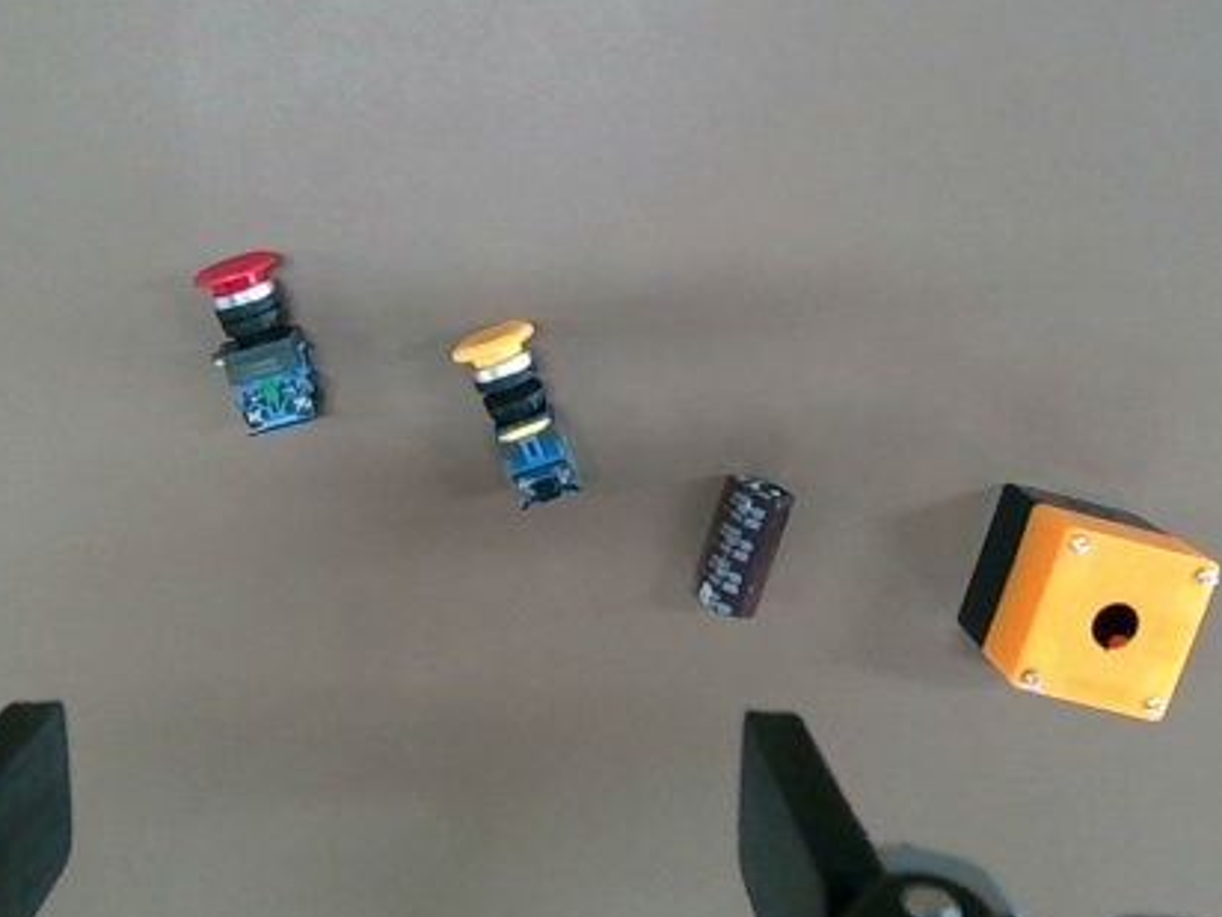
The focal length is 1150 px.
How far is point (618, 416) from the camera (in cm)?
54.3
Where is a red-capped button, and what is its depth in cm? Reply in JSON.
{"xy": [253, 348], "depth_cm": 51.1}
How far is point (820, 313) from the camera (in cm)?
53.3
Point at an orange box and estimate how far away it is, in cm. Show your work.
Location: (1090, 606)
Endpoints: (1055, 697), (1115, 517)
Size in the image = sqrt((1115 - 1055)^2 + (697 - 517)^2) = 190 px
Actual size: about 8.3 cm
Distance from the camera = focal length * actual size / size in the image = 1150 * 8.3 / 190 = 50.2 cm
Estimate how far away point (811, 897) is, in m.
0.12
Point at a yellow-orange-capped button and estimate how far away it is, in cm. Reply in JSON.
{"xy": [517, 408], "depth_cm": 51.4}
